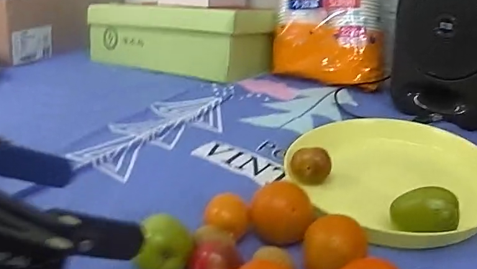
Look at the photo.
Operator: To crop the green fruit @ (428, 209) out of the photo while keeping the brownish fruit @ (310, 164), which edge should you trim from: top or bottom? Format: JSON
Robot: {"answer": "bottom"}
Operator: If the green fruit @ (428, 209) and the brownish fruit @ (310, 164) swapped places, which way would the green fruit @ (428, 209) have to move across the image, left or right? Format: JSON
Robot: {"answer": "left"}
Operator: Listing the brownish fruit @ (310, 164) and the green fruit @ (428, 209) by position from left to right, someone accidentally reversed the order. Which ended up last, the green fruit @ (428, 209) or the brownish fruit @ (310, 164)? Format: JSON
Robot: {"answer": "the brownish fruit"}
